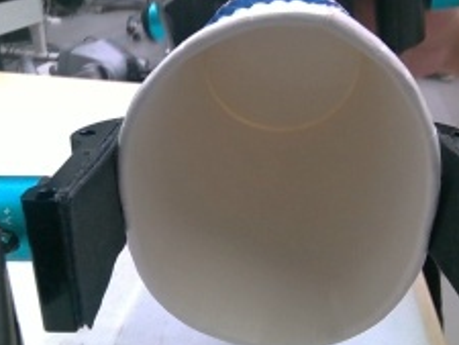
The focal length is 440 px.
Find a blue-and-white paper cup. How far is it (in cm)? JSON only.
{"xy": [266, 201], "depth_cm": 9.4}
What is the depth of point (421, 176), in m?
0.08
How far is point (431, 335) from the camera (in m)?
0.24
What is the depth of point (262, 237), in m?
0.10
